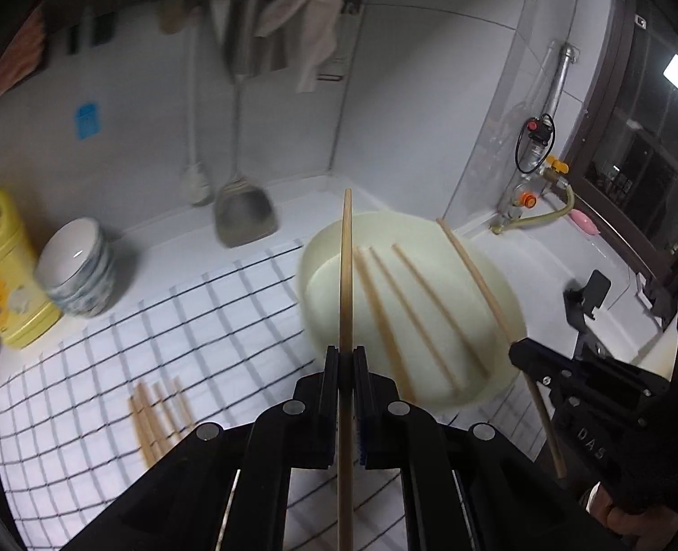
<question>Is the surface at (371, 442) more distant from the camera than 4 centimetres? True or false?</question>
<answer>true</answer>
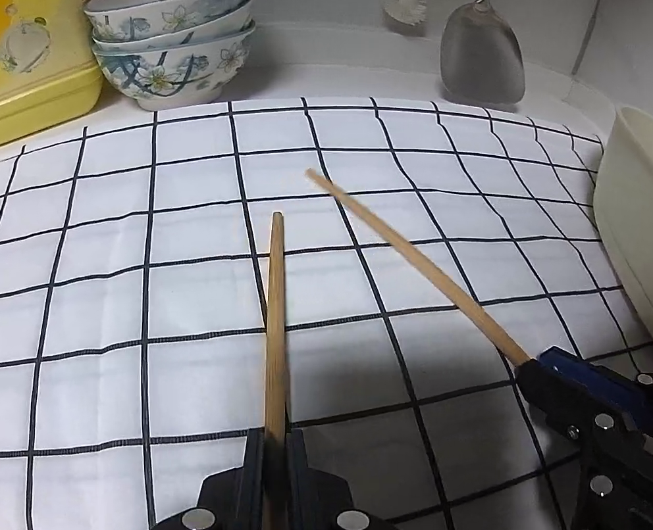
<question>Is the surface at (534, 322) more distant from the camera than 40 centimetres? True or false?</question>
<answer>false</answer>
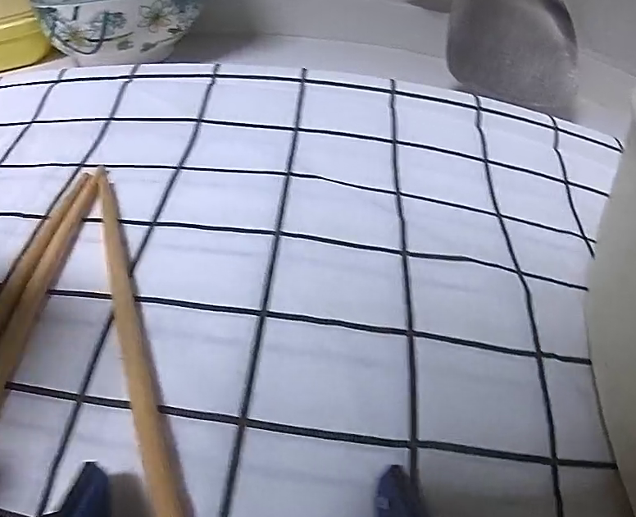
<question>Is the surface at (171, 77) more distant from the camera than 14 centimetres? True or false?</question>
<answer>true</answer>
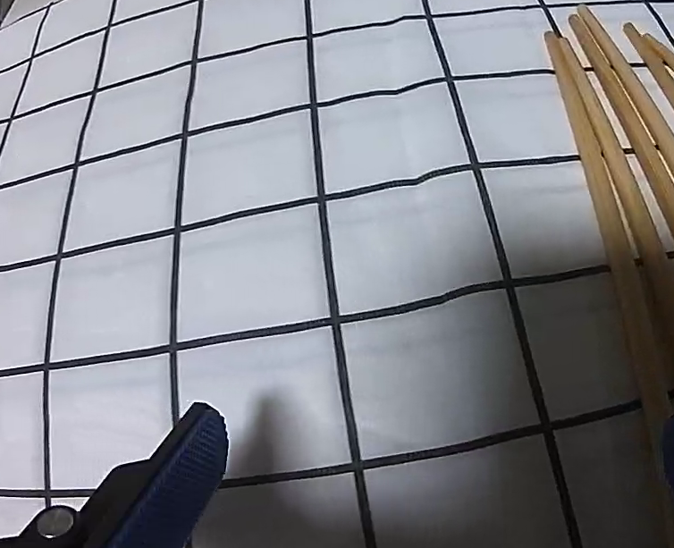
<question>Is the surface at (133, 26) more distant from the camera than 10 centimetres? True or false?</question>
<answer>true</answer>
